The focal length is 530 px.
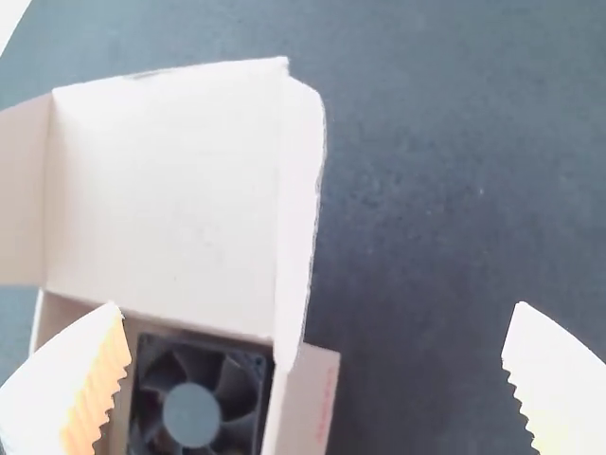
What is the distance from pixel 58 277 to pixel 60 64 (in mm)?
332

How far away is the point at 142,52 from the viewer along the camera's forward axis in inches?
17.61

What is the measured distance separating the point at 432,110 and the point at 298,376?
20.2 centimetres

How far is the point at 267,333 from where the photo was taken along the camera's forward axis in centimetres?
23.3

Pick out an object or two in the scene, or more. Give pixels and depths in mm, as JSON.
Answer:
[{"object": "fan", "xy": [195, 408], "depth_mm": 294}, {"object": "lid", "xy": [160, 198], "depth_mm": 251}]

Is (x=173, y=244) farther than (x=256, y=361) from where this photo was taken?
No

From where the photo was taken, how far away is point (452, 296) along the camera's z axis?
30.0cm

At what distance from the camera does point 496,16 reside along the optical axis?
34.6 centimetres

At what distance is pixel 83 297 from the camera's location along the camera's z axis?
272 mm

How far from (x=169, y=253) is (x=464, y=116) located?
21.2cm

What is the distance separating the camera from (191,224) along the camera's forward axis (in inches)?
9.65

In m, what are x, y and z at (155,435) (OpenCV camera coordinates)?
(-0.100, 0.128, 0.304)

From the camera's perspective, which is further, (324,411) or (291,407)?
(324,411)

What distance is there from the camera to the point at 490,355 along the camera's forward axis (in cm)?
28.1

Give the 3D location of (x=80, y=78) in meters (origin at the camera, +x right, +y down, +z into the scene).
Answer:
(-0.237, -0.166, 0.469)

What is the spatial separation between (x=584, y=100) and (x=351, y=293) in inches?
8.40

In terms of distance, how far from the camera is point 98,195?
0.869 feet

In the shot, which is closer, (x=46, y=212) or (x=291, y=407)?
(x=291, y=407)
